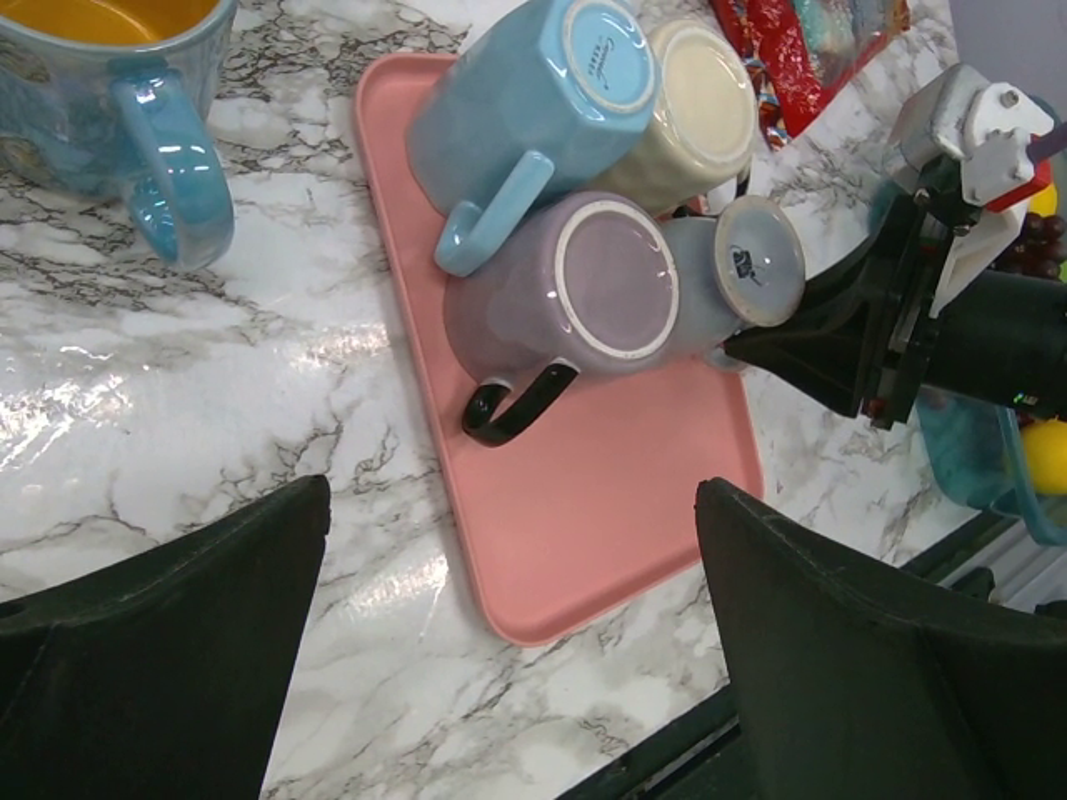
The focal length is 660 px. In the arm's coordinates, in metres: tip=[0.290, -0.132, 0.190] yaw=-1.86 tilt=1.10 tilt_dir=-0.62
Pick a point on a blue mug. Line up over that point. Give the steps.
Blue mug: pixel (551, 99)
Where the gripper would land: (318, 492)
Offset right in the image: about 0.054 m
Offset up in the image: about 0.149 m
Image right, in the arm's axes = (cos(yaw), sin(yaw)) = (cos(-1.86), sin(-1.86)) = (-0.285, -0.958)
Image up, in the arm's axes = (-sin(yaw), cos(yaw)) = (0.958, -0.285)
Move = offset right * image right + offset up * image up = 0.054 * (-0.285, -0.958) + 0.149 * (0.958, -0.285) = (0.127, -0.094) m
Goal = tip + move = (0.290, -0.132) + (0.127, -0.094) = (0.417, -0.226) m
Distance to move = sqrt(0.127^2 + (-0.094)^2) = 0.158 m
Lined up before the move (within 0.02 m)? 0.158 >= 0.02, so no
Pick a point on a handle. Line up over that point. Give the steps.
Handle: pixel (179, 207)
Where the gripper would land: (318, 492)
Offset right in the image: about -0.067 m
Offset up in the image: about 0.082 m
Image right, in the arm's axes = (cos(yaw), sin(yaw)) = (cos(-1.86), sin(-1.86)) = (-0.285, -0.958)
Image up, in the arm's axes = (-sin(yaw), cos(yaw)) = (0.958, -0.285)
Move = offset right * image right + offset up * image up = -0.067 * (-0.285, -0.958) + 0.082 * (0.958, -0.285) = (0.098, 0.041) m
Goal = tip + move = (0.290, -0.132) + (0.098, 0.041) = (0.388, -0.091) m
Distance to move = sqrt(0.098^2 + 0.041^2) = 0.106 m
Lined up before the move (within 0.02 m)? 0.106 >= 0.02, so no
